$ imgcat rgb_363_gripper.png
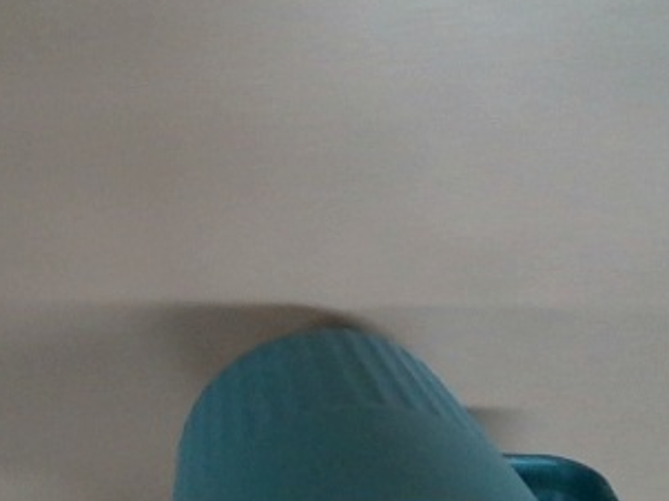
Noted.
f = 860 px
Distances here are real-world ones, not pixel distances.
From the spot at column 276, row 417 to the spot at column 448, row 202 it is 7.9cm.
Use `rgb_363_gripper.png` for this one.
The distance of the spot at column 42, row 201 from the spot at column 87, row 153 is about 1.6cm.
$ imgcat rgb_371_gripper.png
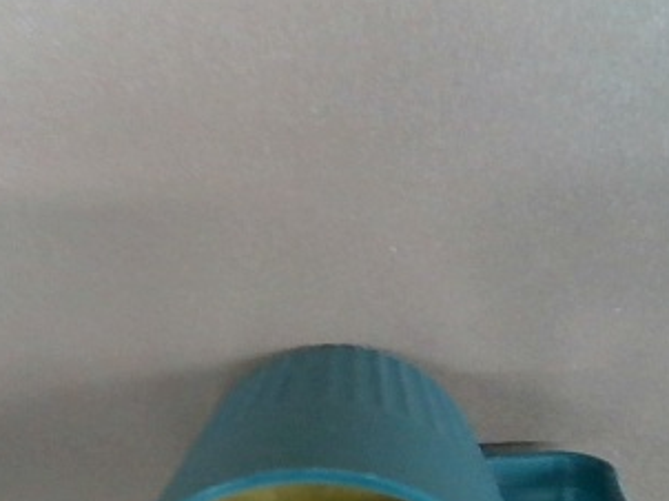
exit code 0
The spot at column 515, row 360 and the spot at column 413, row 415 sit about 4.8cm from each other.
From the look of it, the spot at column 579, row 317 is 22.1cm from the camera.
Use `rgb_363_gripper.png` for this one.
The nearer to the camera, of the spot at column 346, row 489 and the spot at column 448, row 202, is the spot at column 346, row 489.
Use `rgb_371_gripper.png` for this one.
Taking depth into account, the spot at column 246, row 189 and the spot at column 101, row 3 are 5.9cm apart.
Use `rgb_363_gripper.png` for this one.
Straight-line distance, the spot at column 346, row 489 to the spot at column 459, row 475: 2.1cm.
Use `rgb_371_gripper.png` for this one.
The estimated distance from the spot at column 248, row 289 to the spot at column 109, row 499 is 7.4cm.
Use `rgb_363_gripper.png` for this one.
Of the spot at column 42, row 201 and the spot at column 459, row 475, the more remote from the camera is the spot at column 42, row 201.
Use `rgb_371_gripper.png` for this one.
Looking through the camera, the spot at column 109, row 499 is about 23.3cm away.
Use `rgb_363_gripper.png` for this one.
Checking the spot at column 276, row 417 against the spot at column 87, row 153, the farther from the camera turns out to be the spot at column 87, row 153.
